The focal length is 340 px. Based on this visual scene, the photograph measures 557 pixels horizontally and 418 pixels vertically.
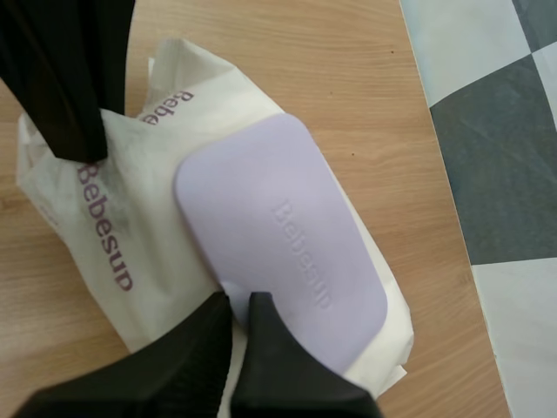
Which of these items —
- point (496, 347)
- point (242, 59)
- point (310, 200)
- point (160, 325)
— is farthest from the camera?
point (496, 347)

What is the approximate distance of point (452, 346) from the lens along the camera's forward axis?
0.275 m

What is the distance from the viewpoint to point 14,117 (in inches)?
6.78

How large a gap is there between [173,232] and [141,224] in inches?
0.45

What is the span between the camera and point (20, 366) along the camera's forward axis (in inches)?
6.09

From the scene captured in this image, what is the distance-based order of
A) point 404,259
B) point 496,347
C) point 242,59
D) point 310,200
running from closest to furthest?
point 310,200, point 242,59, point 404,259, point 496,347

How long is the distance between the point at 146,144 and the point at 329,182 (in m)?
0.075

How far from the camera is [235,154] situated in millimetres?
126

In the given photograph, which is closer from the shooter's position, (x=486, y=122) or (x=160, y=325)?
(x=160, y=325)

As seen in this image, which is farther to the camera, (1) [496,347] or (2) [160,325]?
(1) [496,347]

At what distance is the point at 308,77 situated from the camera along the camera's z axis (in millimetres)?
266

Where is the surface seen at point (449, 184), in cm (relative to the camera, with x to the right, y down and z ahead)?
(16.0, -2.7, 31.8)

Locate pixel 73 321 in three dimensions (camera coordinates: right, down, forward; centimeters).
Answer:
(-10.3, 5.5, 16.7)

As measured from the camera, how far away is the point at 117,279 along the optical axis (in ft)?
0.385

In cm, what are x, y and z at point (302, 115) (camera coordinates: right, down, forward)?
(1.7, -7.3, 25.5)

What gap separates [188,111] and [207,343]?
0.302 feet

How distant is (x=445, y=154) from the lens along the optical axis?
1.050 ft

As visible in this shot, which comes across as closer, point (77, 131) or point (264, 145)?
point (77, 131)

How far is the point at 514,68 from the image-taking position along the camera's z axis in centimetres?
26.6

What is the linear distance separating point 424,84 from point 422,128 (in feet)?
0.162

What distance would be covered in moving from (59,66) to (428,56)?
33.5 centimetres

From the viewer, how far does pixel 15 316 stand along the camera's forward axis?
158 mm

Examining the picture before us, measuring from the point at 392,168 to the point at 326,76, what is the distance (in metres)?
0.095
